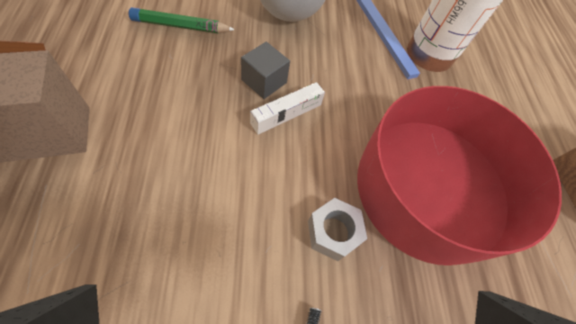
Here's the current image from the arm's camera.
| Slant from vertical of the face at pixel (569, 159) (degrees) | 0 degrees |
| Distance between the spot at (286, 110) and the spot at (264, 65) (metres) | 0.038 metres |
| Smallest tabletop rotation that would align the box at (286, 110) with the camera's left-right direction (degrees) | 33 degrees |
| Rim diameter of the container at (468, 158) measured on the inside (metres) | 0.111 metres |
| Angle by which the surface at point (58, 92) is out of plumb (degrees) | 0 degrees |
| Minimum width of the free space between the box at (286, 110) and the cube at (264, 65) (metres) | 0.015 metres |
